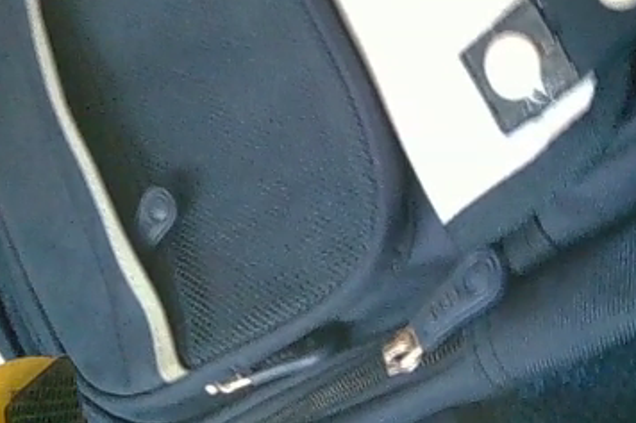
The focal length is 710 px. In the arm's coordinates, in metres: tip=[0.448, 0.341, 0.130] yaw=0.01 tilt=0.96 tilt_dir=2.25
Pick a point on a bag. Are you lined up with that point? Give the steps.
Bag: pixel (417, 65)
Where the gripper would land if lowered straight down: (611, 353)
Gap right in the image: about -0.038 m
Gap up in the image: about 0.069 m
Image right, in the arm's axes = (cos(yaw), sin(yaw)) = (cos(0.01), sin(0.01)) = (1.000, 0.010)
Image up, in the arm's axes = (-sin(yaw), cos(yaw)) = (-0.010, 1.000)
Move = gap right * image right + gap up * image up = -0.038 * (1.000, 0.010) + 0.069 * (-0.010, 1.000) = (-0.039, 0.069) m
New position = tip + move = (0.448, 0.341) + (-0.039, 0.069) = (0.409, 0.410) m
Distance to move = sqrt((-0.039)^2 + 0.069^2) = 0.079 m
Lined up (within 0.02 m)? 0.079 >= 0.02, so no
